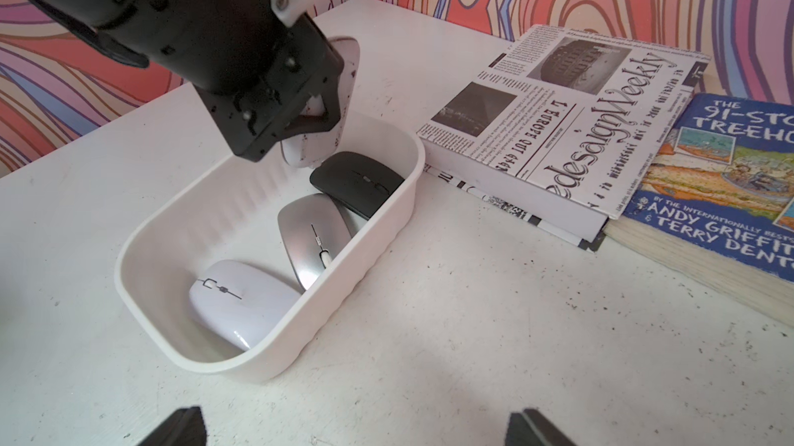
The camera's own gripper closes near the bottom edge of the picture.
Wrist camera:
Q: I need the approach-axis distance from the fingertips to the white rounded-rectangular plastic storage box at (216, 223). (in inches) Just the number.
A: 9.6
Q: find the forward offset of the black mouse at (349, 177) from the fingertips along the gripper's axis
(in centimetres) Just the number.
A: 26.3
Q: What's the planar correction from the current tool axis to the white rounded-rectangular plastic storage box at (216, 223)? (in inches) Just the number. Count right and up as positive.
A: [-5.9, -2.0]
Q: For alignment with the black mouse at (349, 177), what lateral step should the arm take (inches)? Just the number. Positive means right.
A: -0.6
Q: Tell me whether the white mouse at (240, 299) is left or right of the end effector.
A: left
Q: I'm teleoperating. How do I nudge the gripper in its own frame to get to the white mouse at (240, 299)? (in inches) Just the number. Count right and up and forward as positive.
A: [-3.9, -2.9, 6.1]
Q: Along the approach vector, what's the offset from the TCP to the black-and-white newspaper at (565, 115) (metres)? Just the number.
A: 0.274
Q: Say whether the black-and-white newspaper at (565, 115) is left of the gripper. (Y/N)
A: N
